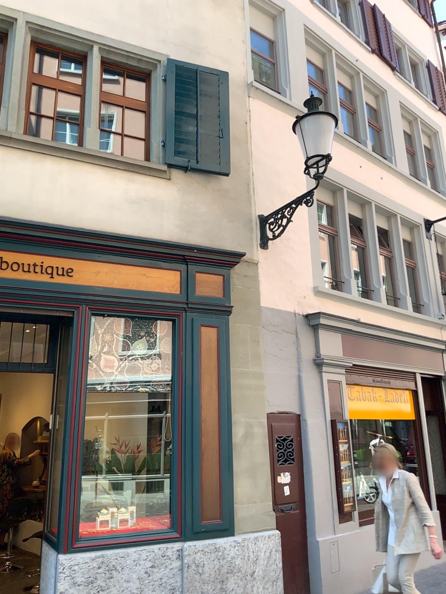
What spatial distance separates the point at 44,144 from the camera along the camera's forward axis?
15.9 feet

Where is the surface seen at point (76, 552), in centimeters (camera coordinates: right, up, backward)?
(-121, -211, -407)

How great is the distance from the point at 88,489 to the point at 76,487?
1.40 feet

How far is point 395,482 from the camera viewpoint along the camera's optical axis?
14.7 ft

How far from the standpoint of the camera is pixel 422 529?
14.3 feet

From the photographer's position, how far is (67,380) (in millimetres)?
4445

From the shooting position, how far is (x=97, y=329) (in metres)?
4.76

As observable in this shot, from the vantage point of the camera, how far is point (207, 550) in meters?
4.45

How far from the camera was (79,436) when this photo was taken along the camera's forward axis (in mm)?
4340

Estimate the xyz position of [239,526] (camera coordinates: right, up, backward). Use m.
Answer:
(0.14, -2.17, -4.66)

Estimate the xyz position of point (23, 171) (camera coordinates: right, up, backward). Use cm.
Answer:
(-190, 117, -470)

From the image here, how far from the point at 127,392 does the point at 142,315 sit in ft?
2.49

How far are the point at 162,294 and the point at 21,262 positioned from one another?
53.0 inches

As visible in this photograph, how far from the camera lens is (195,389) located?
4816 millimetres

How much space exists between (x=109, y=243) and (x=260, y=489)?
2827 mm

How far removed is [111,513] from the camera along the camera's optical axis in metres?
4.64

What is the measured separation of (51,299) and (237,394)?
2009 mm
